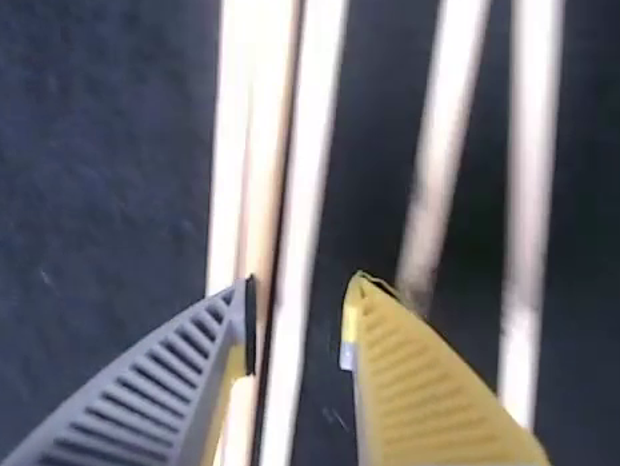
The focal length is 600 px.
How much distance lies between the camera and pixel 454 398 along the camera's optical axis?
96mm

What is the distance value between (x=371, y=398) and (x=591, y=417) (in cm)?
7.9

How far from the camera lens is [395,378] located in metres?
0.100

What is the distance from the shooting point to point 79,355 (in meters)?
0.142

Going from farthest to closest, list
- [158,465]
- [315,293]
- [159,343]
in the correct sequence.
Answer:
[315,293] > [159,343] > [158,465]

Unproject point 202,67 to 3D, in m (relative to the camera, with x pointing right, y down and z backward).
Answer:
(-0.021, -0.032, -0.114)

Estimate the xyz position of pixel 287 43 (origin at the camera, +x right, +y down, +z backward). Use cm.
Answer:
(-0.4, -3.6, -11.2)

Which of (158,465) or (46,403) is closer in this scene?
(158,465)

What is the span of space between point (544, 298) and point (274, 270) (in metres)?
0.059

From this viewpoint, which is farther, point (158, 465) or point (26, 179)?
point (26, 179)

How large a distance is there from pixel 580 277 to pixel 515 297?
1.5 centimetres

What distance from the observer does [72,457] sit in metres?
0.082

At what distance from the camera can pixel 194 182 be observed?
0.124 metres

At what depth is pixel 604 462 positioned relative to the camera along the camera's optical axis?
15.6 cm

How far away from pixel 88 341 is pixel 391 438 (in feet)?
0.268

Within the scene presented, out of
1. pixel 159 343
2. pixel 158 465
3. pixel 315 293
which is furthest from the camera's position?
pixel 315 293

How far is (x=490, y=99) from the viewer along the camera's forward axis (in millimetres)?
117

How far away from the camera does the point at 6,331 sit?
13.9 centimetres

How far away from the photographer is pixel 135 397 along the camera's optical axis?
0.308ft

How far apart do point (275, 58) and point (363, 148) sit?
0.96 inches

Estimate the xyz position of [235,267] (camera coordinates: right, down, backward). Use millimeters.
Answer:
(-16, 7, -130)

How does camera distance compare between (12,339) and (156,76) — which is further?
(12,339)

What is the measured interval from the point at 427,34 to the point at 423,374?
0.197 feet
